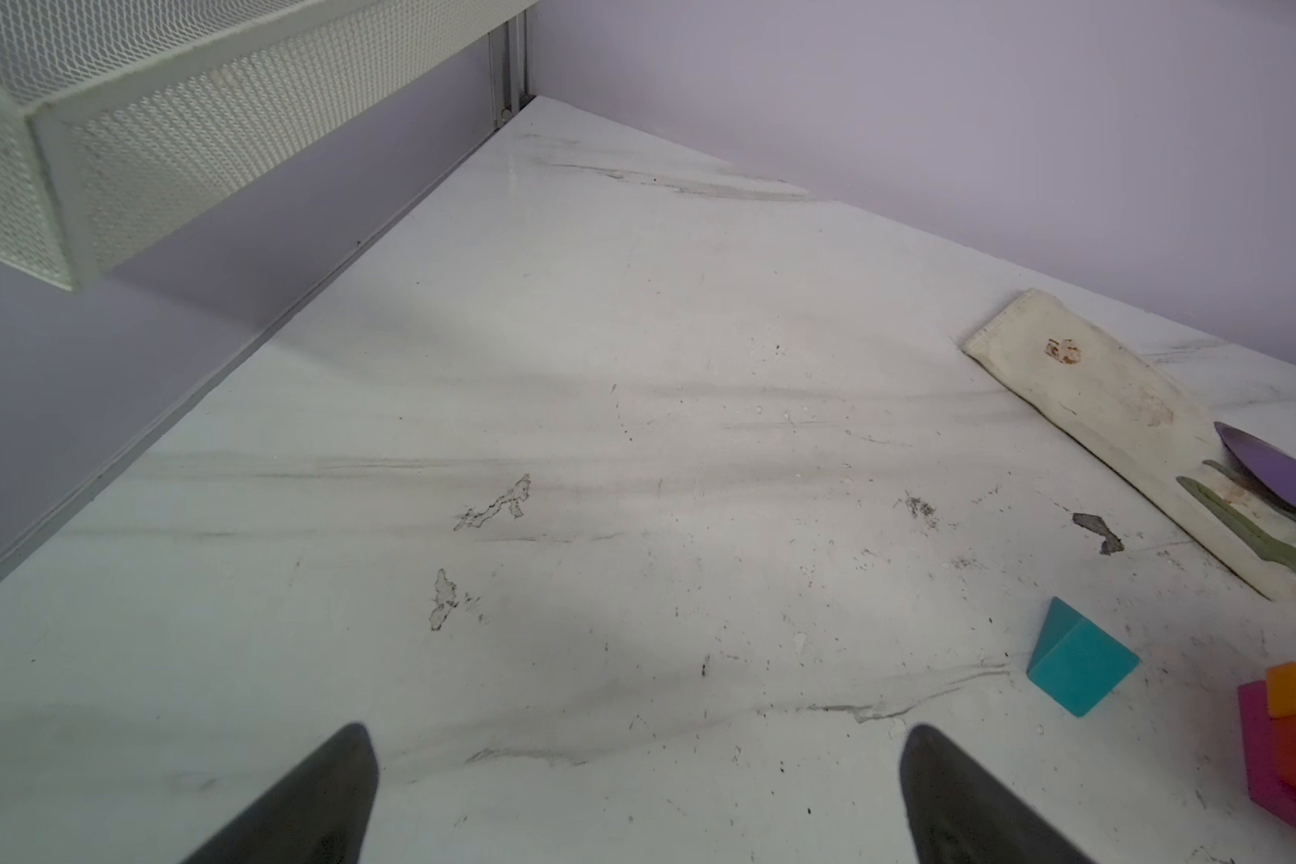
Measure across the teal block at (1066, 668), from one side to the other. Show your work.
Physical size ≈ 4.0 cm
Edges: (1048, 694), (1098, 627)
Apparent size = √((1098 - 1048)² + (694 - 627)²) = 84 px
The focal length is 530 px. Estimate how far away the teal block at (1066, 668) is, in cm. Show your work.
Depth = focal length · physical size / apparent size = 530 · 4.0 / 84 = 25.2 cm
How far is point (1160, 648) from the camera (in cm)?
29.7
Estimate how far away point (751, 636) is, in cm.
26.5
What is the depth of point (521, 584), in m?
0.262
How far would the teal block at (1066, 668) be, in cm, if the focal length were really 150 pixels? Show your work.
Depth = focal length · physical size / apparent size = 150 · 4.0 / 84 = 7.1 cm
